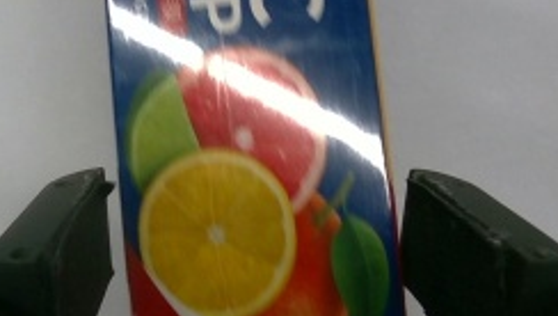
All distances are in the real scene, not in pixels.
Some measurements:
The straight-line distance between the spot at pixel (387, 49) and the spot at pixel (161, 234) is 10cm.
Between the spot at pixel (8, 200) and the spot at pixel (161, 234), the greater distance from the camera belongs to the spot at pixel (8, 200).
Relative to the camera, the box at pixel (259, 232) sits at a depth of 9cm.
The camera sees the spot at pixel (225, 30) at a depth of 8cm.
Measured from the camera, the spot at pixel (90, 303) is 8cm away.
